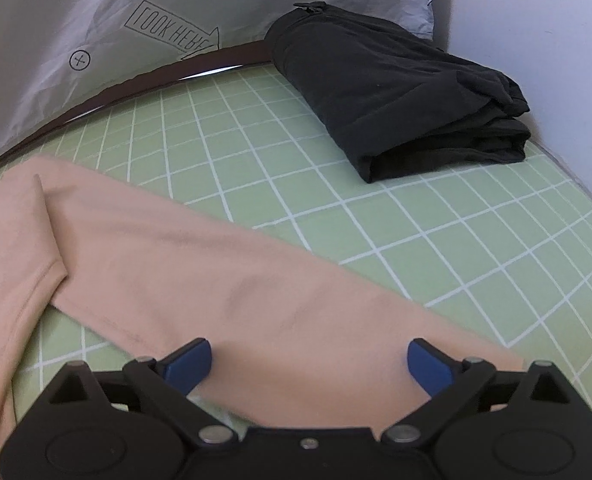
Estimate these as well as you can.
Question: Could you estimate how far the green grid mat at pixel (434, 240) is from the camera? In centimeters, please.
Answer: roughly 20.3 centimetres

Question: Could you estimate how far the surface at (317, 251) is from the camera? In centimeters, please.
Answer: roughly 19.9 centimetres

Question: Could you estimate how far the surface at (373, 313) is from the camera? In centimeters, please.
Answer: roughly 16.3 centimetres

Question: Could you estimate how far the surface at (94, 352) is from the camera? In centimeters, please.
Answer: roughly 15.3 centimetres

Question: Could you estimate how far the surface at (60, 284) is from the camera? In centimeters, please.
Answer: roughly 18.2 centimetres

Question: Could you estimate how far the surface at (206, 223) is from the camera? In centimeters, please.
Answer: roughly 21.3 centimetres

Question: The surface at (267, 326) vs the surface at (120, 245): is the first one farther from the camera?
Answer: no

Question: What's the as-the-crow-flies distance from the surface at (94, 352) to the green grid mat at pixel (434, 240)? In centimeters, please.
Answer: roughly 23.1 centimetres

